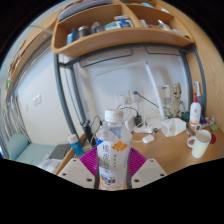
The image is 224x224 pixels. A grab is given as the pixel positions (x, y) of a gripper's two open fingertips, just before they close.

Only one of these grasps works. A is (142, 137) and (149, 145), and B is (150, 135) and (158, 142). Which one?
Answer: A

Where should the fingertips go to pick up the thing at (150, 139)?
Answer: [[141, 142], [154, 137]]

